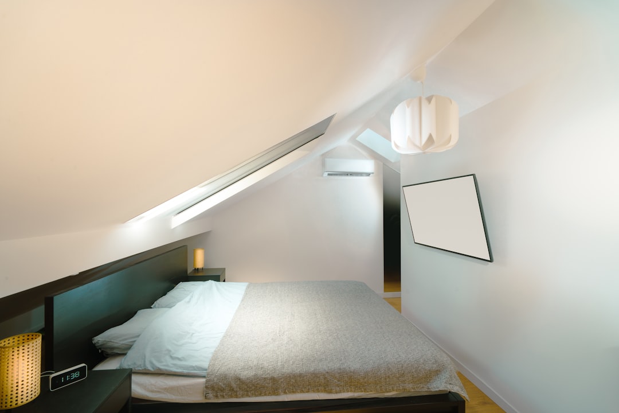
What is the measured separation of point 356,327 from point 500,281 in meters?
1.21

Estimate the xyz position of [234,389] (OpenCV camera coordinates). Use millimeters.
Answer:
(-422, 1024, 1601)

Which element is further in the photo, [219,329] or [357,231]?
[357,231]

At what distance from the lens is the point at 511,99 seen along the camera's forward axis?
2166 millimetres

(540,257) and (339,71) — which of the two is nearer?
(339,71)

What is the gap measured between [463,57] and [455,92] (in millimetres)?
471

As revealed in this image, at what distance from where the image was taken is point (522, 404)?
81.0 inches

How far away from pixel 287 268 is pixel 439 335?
2459 millimetres

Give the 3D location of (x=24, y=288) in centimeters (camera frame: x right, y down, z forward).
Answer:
(-123, 35, 123)

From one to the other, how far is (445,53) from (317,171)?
288 cm

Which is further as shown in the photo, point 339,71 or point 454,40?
point 454,40

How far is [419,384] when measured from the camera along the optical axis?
1.71 m

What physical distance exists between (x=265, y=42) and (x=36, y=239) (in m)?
1.39

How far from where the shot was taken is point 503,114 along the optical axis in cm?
224

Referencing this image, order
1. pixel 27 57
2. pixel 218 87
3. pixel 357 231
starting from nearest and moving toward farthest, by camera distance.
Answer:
pixel 27 57 < pixel 218 87 < pixel 357 231

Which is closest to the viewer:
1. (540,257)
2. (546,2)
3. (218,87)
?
(218,87)

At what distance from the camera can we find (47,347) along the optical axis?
1.45m

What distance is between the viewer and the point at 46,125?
1.86 feet

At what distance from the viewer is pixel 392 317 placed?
245 centimetres

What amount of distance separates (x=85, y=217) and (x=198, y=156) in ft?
2.12

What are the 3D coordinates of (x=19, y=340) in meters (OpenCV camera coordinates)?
(-1.20, 0.55, 1.18)

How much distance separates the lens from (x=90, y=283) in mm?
1745

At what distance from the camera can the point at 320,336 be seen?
2.06 m
